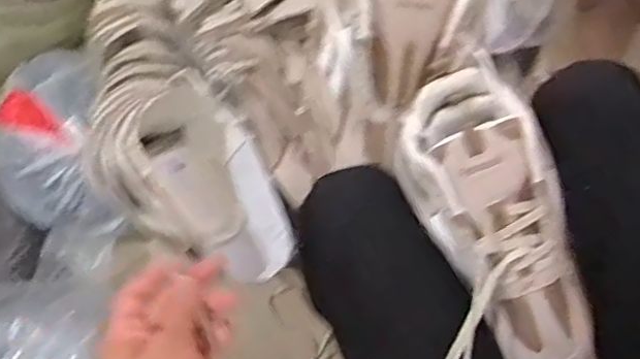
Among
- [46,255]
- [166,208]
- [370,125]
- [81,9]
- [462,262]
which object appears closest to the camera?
[462,262]

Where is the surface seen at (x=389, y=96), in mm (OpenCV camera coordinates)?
(62, -73, 539)

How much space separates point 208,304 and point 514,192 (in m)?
0.234

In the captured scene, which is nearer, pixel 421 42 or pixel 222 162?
pixel 421 42

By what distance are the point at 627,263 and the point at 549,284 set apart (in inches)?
3.92

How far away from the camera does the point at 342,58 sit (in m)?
0.540

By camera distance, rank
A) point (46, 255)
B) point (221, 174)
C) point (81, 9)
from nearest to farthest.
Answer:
1. point (221, 174)
2. point (46, 255)
3. point (81, 9)

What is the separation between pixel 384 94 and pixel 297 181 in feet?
0.600

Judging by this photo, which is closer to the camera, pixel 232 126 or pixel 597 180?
pixel 597 180

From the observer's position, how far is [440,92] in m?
0.485

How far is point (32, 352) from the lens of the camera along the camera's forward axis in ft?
2.678

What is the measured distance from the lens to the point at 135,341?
0.398 metres

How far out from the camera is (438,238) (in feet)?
1.607

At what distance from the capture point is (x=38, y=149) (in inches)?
36.26

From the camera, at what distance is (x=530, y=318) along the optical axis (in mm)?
452

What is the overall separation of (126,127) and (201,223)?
0.134m

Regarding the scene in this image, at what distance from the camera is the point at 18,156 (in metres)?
0.939

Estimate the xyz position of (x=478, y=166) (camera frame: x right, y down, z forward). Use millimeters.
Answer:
(118, -10, 446)

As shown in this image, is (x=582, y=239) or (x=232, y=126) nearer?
(x=582, y=239)

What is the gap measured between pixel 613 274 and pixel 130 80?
60.3cm

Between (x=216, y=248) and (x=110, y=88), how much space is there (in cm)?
27.2

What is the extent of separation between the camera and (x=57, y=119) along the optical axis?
3.009ft

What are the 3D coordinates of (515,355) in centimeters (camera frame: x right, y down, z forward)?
(15.1, 13.6, 46.1)
